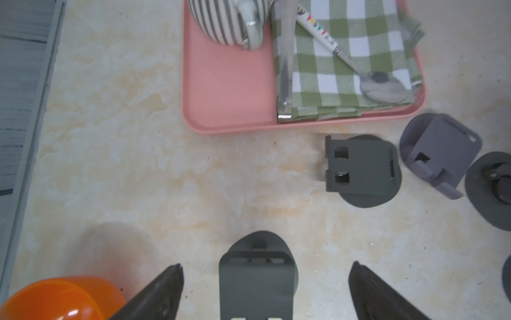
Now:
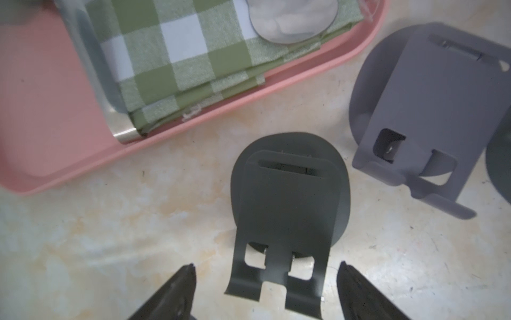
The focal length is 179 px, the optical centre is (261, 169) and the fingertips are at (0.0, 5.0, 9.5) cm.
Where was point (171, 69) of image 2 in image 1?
[319, 95]
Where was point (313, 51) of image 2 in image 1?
[387, 109]
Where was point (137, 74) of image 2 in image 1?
[302, 91]
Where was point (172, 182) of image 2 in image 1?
[292, 152]
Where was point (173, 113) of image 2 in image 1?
[313, 115]
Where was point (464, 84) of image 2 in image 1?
[457, 142]
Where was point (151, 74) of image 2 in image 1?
[309, 94]
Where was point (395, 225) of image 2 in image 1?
[418, 208]
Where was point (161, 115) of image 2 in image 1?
[307, 114]
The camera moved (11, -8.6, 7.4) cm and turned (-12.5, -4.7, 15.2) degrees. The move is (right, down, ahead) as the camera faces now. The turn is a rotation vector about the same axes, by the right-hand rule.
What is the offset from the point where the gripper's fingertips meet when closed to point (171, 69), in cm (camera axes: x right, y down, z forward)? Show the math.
In image 1: (319, 95)
Lens distortion: small
Corrected for the turn = (319, 95) rotated by (12.5, 4.7, -15.2) degrees = (314, 23)
Parallax in x = 314 − 171 = 143 px
Pixels from centre = 314 − 261 = 53 px
Depth = (focal length × move right − pixels from centre × move ahead) / parallax = (179 × 11 − 53 × 7.4) / 143 = (1969 − 392.2) / 143 = 1576.8 / 143 = 11.0 cm
Right of the camera ≈ -5.6 cm
Down from the camera ≈ -5.8 cm
Offset = (right, down, depth) − fingertips = (-5.6, -5.8, 11.0) − (0.0, 5.0, 9.5) = (-5.6, -10.8, 1.5) cm
Between the fingers? no
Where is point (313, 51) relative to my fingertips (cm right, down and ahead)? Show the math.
In image 1: (387, 109)
Lens distortion: small
Corrected for the turn = (387, 109) rotated by (12.5, 4.7, -15.2) degrees = (399, 14)
Parallax in x = 399 − 313 = 86 px
Pixels from centre = 399 − 261 = 138 px
Depth = (focal length × move right − pixels from centre × move ahead) / parallax = (179 × 11 − 138 × 7.4) / 86 = (1969 − 1021.2) / 86 = 947.8 / 86 = 11.0 cm
Right of the camera ≈ 3.2 cm
Down from the camera ≈ -6.8 cm
Offset = (right, down, depth) − fingertips = (3.2, -6.8, 11.0) − (0.0, 5.0, 9.5) = (3.2, -11.8, 1.5) cm
Between the fingers? no
